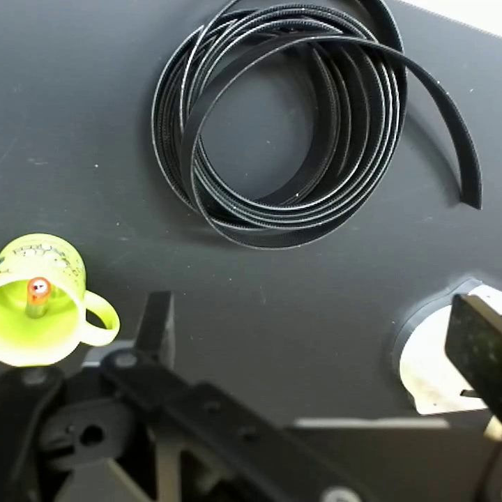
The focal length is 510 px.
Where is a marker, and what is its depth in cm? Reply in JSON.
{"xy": [37, 286], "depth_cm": 44.1}
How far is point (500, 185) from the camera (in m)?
0.578
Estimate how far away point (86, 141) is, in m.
0.460
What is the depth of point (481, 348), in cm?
14.0
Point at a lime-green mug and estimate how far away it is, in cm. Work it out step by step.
Position in the image: (28, 340)
Opposite edges: (0, 253), (65, 356)
Span in pixels = √((65 - 0)² + (356 - 253)²) = 122 px
True span ≈ 10.8 cm
Distance from the camera = focal length · true span / span in pixels = 510 · 10.8 / 122 = 45.1 cm
